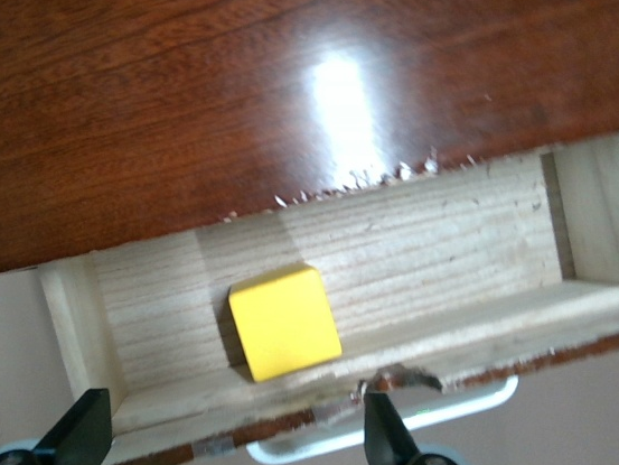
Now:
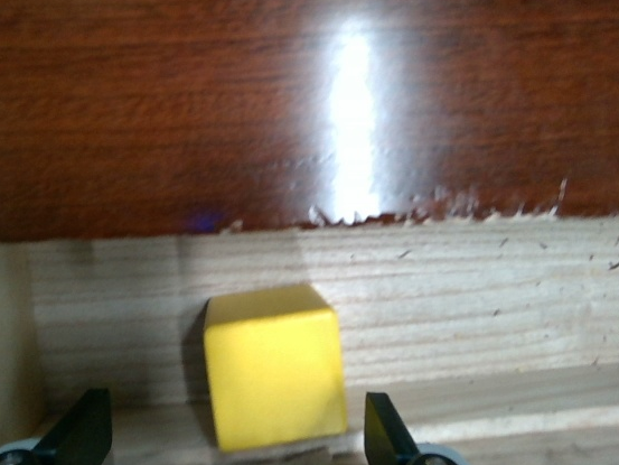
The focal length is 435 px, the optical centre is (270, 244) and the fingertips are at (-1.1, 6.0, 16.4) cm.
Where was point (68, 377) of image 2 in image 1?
[140, 361]
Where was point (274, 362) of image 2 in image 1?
[281, 312]
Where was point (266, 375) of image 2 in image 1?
[277, 322]
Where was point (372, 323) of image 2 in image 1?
[356, 283]
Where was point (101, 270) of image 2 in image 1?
[150, 278]
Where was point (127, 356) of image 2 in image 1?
[179, 339]
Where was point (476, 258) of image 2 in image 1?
[425, 220]
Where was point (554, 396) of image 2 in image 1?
[502, 310]
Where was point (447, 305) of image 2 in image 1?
[411, 259]
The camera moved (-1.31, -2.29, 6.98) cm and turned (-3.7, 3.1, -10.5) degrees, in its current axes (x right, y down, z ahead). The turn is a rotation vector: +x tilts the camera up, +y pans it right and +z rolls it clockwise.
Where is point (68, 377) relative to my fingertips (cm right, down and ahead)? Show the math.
Match in image 1: (140, 361)
Lens distortion: small
Without the rotation = (140, 361) rotated by (3.7, -3.1, 10.5) degrees = (99, 306)
Shift in y = 306 - 377 = -71 px
Pixels from centre = 306 - 244 = 62 px
Depth = (focal length * move down - pixels from centre * move ahead) / shift = (435 * (-2.29) - 62 * 6.98) / (-71) = (-996.15 - 432.76) / (-71) = -1428.91 / (-71) = 20.1 cm
Right of the camera = (x - centre x) * depth / focal length = (68 - 270) * 20.1 / 435 = -9.3 cm
Down from the camera = (y - centre y) * depth / focal length = (377 - 244) * 20.1 / 435 = 6.1 cm
From the fingertips = (right, down, depth) - fingertips = (-9.3, 6.1, 20.1) - (-1.1, 6.0, 16.4) = (-8.2, 0.1, 3.7) cm
Between the fingers? no
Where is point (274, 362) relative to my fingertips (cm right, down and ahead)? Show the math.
Match in image 1: (281, 312)
Lens distortion: small
Without the rotation = (281, 312) rotated by (3.7, -3.1, 10.5) degrees = (248, 282)
Shift in y = 282 - 362 = -80 px
Pixels from centre = 282 - 244 = 38 px
Depth = (focal length * move down - pixels from centre * move ahead) / shift = (435 * (-2.29) - 38 * 6.98) / (-80) = (-996.15 - 265.24) / (-80) = -1261.39 / (-80) = 15.8 cm
Right of the camera = (x - centre x) * depth / focal length = (274 - 270) * 15.8 / 435 = 0.1 cm
Down from the camera = (y - centre y) * depth / focal length = (362 - 244) * 15.8 / 435 = 4.3 cm
From the fingertips = (right, down, depth) - fingertips = (0.1, 4.3, 15.8) - (-1.1, 6.0, 16.4) = (1.2, -1.7, -0.6) cm
Between the fingers? maybe
